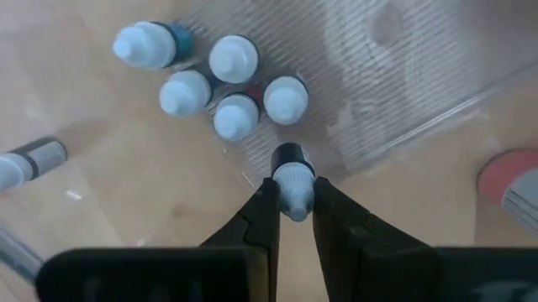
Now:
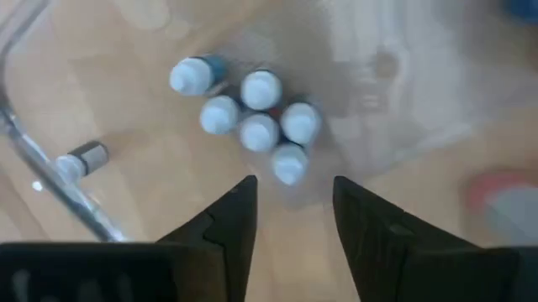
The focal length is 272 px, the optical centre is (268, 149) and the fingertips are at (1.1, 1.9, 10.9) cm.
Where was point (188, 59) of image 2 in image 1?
[142, 23]
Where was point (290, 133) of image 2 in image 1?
[274, 114]
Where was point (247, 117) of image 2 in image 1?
[220, 96]
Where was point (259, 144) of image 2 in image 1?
[236, 130]
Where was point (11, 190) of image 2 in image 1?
out of view
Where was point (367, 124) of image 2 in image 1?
[364, 102]
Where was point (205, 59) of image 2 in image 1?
[164, 25]
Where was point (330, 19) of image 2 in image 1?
out of view
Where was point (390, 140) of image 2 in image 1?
[390, 122]
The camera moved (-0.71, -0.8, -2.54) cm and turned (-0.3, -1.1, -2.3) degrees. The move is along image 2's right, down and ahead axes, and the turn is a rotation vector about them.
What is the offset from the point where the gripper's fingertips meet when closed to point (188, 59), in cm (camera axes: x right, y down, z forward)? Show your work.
Same point in image 1: (142, 23)
Lens distortion: small
With the camera's turn undone = (142, 23) rotated by (0.3, 1.1, 2.3) degrees = (153, 18)
Disparity in y = 18 - 59 = -41 px
Pixels from centre = 18 - 149 = -131 px
Depth = (focal length · move down - pixels from centre · move ahead) / disparity = (272 · (-0.8) - (-131) · (-2.54)) / (-41) = (-217.6 - 332.74) / (-41) = -550.34 / (-41) = 13.4 cm
Right of the camera = (x - centre x) · depth / focal length = (188 - 268) · 13.4 / 272 = -3.9 cm
Down from the camera = (y - centre y) · depth / focal length = (59 - 149) · 13.4 / 272 = -4.4 cm
Offset = (right, down, depth) - fingertips = (-3.9, -4.4, 13.4) - (1.1, 1.9, 10.9) = (-5.0, -6.3, 2.5) cm
If I closed now, would that point be between the fingertips? no
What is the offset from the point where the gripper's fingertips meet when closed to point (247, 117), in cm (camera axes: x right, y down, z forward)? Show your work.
Same point in image 1: (220, 96)
Lens distortion: small
With the camera's turn undone = (220, 96) rotated by (0.3, 1.1, 2.3) degrees = (228, 93)
Disparity in y = 93 - 117 = -24 px
Pixels from centre = 93 - 149 = -56 px
Depth = (focal length · move down - pixels from centre · move ahead) / disparity = (272 · (-0.8) - (-56) · (-2.54)) / (-24) = (-217.6 - 142.24) / (-24) = -359.84 / (-24) = 15.0 cm
Right of the camera = (x - centre x) · depth / focal length = (247 - 268) · 15.0 / 272 = -1.2 cm
Down from the camera = (y - centre y) · depth / focal length = (117 - 149) · 15.0 / 272 = -1.8 cm
Offset = (right, down, depth) - fingertips = (-1.2, -1.8, 15.0) - (1.1, 1.9, 10.9) = (-2.3, -3.7, 4.1) cm
If I closed now, would that point be between the fingertips? no
